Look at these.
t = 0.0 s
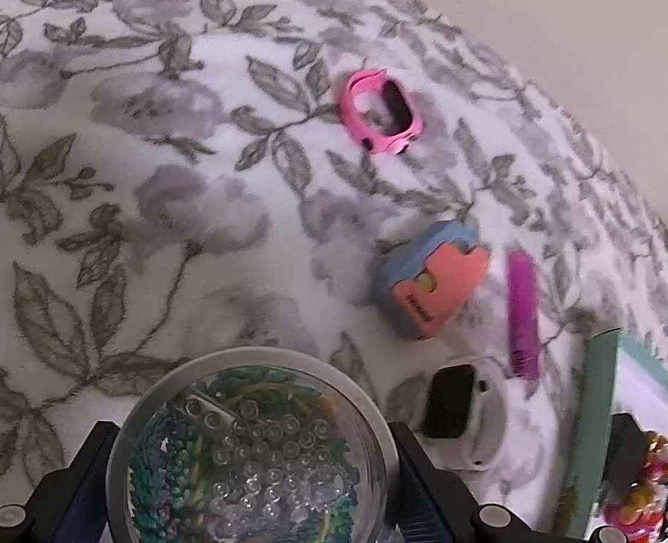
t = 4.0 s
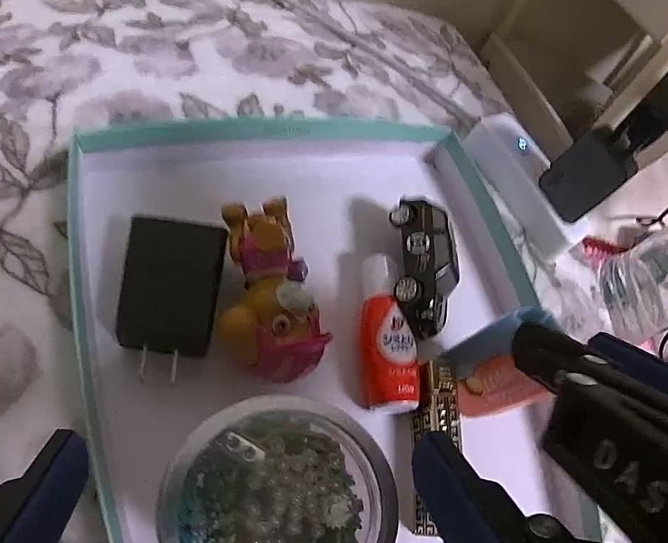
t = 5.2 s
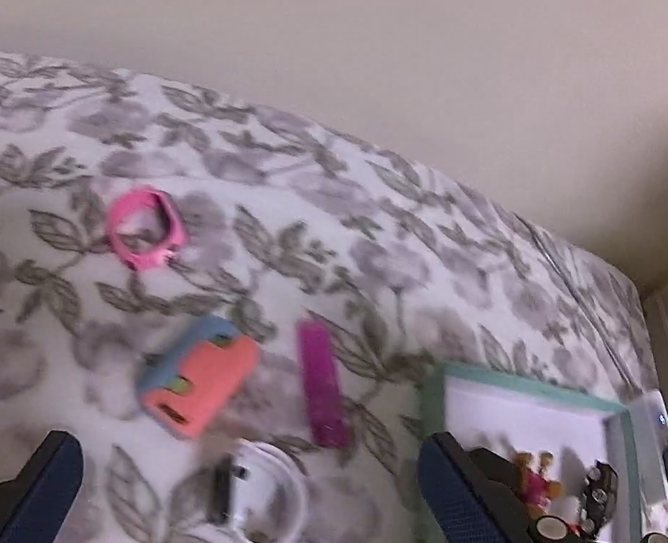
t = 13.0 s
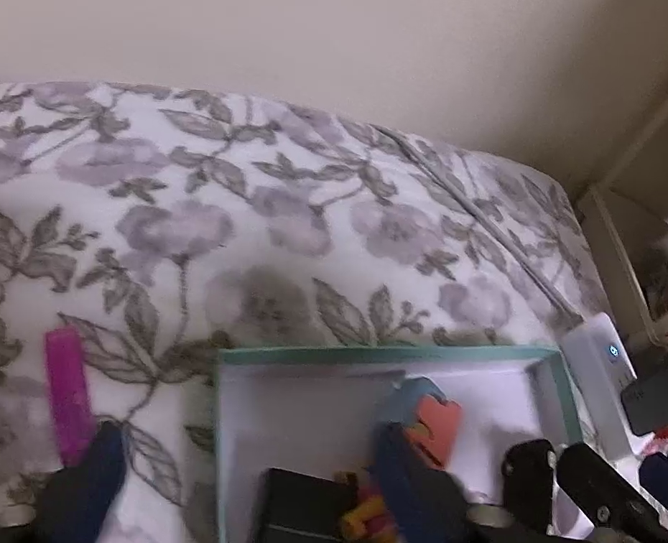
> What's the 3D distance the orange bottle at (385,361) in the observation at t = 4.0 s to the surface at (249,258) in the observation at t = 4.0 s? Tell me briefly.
Close to 0.073 metres.
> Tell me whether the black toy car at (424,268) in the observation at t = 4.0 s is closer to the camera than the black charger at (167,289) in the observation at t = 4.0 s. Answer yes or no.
no
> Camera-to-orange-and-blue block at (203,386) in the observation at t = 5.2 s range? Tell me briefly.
Looks like 0.222 metres.
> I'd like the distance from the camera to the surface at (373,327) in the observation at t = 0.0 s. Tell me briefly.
Roughly 0.222 metres.
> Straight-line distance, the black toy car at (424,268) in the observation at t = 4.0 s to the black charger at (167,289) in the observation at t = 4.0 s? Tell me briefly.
Approximately 0.117 metres.
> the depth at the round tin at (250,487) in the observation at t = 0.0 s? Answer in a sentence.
Its depth is about 0.088 metres.
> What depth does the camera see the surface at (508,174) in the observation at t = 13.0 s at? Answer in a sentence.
It's roughly 0.433 metres from the lens.
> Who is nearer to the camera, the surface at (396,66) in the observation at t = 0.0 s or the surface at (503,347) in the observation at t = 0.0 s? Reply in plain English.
Closer: the surface at (503,347) in the observation at t = 0.0 s
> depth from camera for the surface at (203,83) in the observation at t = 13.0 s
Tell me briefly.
Approximately 0.354 metres.
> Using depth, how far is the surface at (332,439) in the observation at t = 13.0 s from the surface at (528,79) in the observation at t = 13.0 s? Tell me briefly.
Looks like 0.391 metres.
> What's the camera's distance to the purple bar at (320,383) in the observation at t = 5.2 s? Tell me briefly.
Approximately 0.262 metres.
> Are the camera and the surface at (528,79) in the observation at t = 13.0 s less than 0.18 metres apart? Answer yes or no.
no
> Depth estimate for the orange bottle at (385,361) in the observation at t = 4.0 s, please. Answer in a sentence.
The depth is 0.190 metres.
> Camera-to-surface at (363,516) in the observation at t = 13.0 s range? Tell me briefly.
Estimated at 0.172 metres.
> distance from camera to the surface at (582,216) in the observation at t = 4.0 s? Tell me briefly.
Maybe 0.277 metres.
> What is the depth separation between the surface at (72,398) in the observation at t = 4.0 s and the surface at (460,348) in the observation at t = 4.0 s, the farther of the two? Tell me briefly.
Roughly 0.050 metres farther from the camera.
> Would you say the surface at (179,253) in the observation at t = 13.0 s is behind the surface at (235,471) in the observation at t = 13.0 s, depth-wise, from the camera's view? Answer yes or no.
yes
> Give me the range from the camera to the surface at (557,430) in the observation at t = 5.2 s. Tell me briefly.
Estimated at 0.320 metres.
